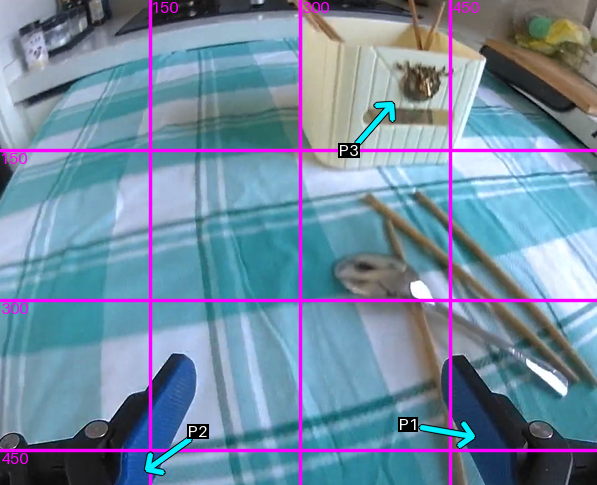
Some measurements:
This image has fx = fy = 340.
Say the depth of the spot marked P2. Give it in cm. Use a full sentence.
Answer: From the viewpoint of this photo, the spot marked P2 is 6.5 cm away.
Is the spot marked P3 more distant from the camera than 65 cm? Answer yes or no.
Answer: no
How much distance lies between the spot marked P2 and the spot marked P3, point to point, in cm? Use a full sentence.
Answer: As the crow flies, the spot marked P2 to the spot marked P3 is 29.9 cm.
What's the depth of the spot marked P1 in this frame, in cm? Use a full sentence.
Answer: The spot marked P1 appears at a camera distance of 7.4 cm.
